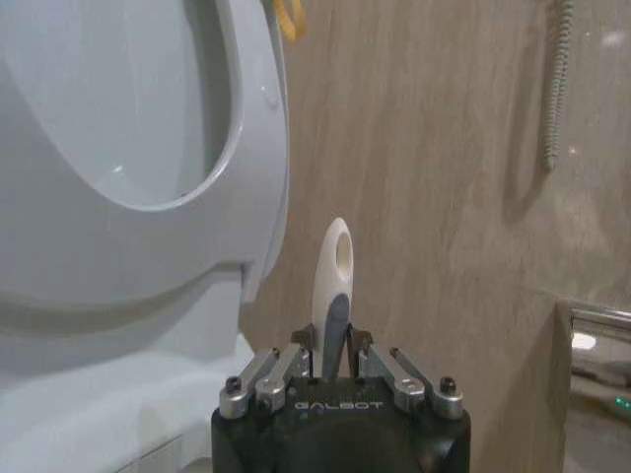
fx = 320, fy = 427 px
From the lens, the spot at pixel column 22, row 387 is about 8.4 in away.
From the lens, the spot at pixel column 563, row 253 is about 20.1 in away.
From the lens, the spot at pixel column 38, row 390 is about 8.7 in away.
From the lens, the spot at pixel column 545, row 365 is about 20.2 in away.
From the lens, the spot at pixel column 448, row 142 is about 23.5 in away.
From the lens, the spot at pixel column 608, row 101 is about 19.5 in away.
